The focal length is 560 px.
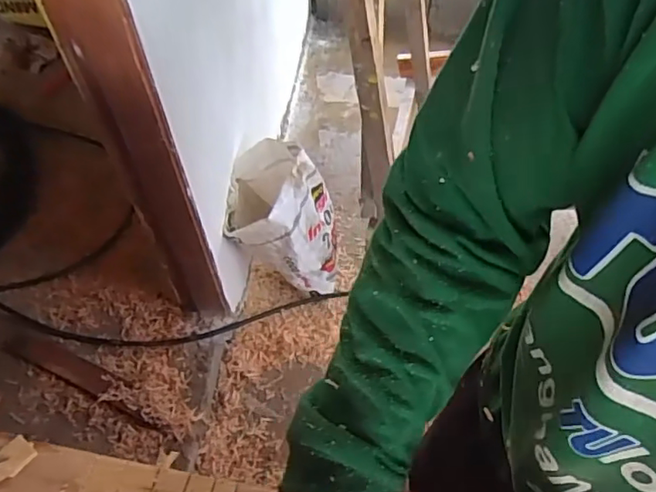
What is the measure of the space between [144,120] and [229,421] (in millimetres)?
695

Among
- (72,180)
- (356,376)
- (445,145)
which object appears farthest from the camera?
(72,180)

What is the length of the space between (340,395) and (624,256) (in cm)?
17.6

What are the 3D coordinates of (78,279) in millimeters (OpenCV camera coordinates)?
(-612, 96, 1455)

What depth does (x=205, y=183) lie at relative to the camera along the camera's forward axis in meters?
2.184

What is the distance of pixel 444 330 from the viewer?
0.320m

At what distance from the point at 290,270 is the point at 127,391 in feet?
1.524

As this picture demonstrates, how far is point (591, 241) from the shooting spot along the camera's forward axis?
0.761ft

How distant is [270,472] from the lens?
47.59 inches

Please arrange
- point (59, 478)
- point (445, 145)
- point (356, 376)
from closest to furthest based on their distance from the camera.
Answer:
1. point (445, 145)
2. point (356, 376)
3. point (59, 478)

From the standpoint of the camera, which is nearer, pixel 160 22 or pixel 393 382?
pixel 393 382

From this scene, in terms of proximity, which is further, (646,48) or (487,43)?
(487,43)

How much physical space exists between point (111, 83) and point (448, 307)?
75.2cm

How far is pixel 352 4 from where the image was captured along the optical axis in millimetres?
1025

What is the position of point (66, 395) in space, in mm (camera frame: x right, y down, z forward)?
(-578, 343, 1264)

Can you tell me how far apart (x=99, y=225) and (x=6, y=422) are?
57.8 cm

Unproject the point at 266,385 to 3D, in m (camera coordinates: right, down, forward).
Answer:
(-0.146, 0.347, 1.349)

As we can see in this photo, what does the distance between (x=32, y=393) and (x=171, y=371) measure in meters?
0.304

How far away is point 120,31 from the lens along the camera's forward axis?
0.817m

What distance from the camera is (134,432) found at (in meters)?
1.213

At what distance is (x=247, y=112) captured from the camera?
86.79 inches

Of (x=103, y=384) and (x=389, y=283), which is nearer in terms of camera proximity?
(x=389, y=283)

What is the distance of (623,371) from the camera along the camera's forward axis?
226mm
